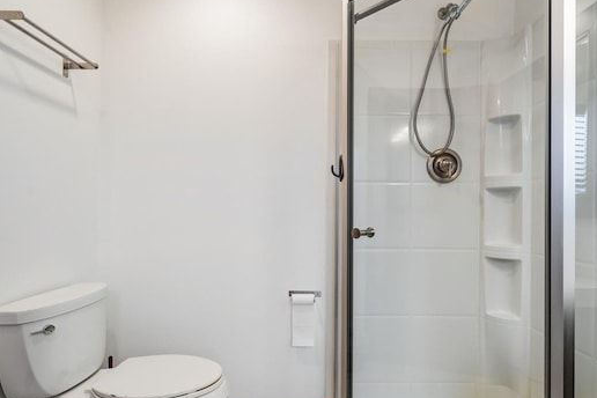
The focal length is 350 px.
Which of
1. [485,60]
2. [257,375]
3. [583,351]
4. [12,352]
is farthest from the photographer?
[257,375]

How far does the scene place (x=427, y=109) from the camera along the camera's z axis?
1502 mm

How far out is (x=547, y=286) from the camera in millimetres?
822

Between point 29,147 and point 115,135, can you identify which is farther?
point 115,135

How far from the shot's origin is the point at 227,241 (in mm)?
1762

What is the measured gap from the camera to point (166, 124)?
1789 mm

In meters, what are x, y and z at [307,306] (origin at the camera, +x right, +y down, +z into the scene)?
(0.04, 0.51, 1.68)

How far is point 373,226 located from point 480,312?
58cm

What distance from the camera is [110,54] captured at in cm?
181

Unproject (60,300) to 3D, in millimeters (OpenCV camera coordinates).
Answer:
(-855, 366, 1302)

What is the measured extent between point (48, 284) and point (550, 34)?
1846mm

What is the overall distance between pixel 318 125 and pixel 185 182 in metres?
0.71

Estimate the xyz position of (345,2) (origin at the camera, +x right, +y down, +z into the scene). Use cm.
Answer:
(18, -73, 135)

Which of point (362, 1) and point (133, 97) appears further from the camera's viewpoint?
point (133, 97)

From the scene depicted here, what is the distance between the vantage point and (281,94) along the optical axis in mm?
1772

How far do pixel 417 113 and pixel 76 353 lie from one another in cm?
163

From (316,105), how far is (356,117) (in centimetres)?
39

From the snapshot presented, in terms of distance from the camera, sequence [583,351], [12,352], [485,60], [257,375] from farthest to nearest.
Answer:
[257,375] → [485,60] → [12,352] → [583,351]

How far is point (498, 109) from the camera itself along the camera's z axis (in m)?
1.39

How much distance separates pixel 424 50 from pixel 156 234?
150 centimetres

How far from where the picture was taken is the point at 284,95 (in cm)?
177

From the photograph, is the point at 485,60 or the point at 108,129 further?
the point at 108,129

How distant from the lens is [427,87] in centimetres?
151
